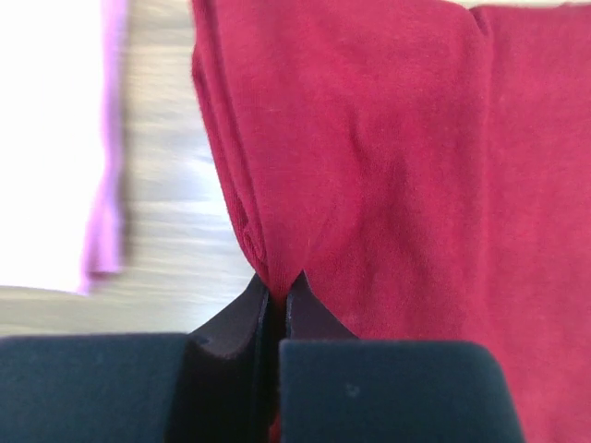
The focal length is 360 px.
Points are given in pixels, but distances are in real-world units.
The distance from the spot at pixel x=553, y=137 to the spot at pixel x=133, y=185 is 21.8 cm.
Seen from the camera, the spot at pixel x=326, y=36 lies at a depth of 16.1 cm.
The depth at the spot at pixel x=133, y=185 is 20.2 cm.
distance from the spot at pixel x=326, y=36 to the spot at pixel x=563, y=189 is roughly 13.5 cm
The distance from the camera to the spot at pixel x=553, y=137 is 17.2 cm.
